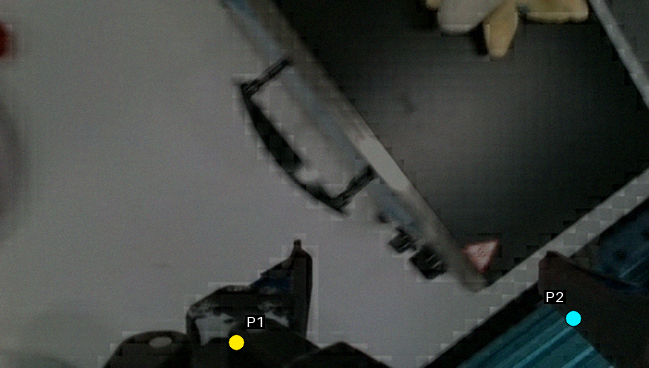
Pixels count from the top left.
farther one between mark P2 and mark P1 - Mark P2.
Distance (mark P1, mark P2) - 11 centimetres.
